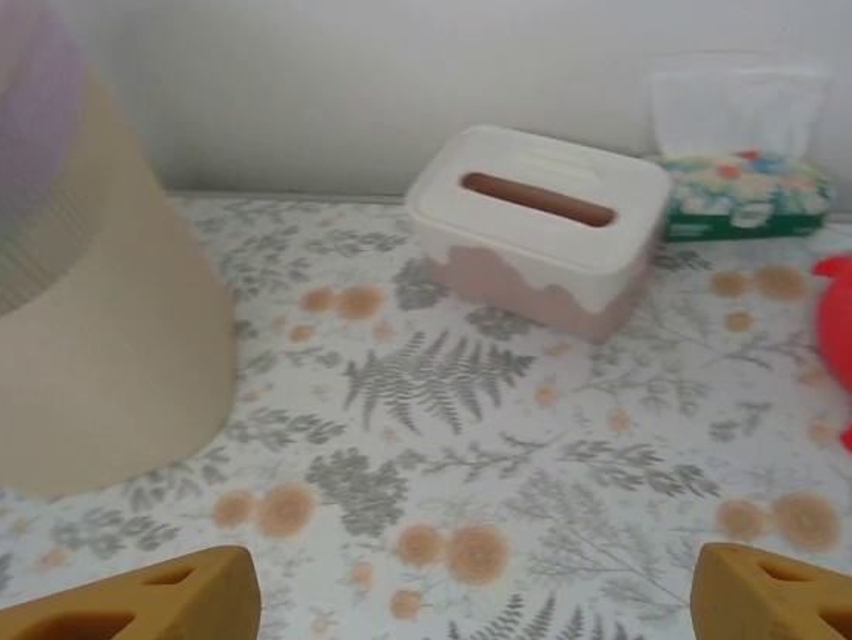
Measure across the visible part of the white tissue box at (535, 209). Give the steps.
True span: about 14.2 cm
Edges: (503, 306), (558, 141)
Apparent span = sqrt((558 - 503)^2 + (306 - 141)^2) = 174 px
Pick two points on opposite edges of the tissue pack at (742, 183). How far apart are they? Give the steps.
True span: about 7.0 cm
Edges: (741, 152), (746, 238)
Apparent span = sqrt((746 - 741)^2 + (238 - 152)^2) = 86 px
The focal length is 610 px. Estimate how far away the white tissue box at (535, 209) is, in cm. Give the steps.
Distance from the camera = focal length * true span / apparent span = 610 * 14.2 / 174 = 49.8 cm
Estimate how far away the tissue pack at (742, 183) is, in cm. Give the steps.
Distance from the camera = focal length * true span / apparent span = 610 * 7.0 / 86 = 49.7 cm
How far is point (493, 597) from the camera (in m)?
0.394
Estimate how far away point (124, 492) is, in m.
0.476
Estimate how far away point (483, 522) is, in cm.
42.3
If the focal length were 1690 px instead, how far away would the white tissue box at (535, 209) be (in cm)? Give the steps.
Distance from the camera = focal length * true span / apparent span = 1690 * 14.2 / 174 = 137.9 cm
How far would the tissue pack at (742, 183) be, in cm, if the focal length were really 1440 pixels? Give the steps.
Distance from the camera = focal length * true span / apparent span = 1440 * 7.0 / 86 = 117.2 cm
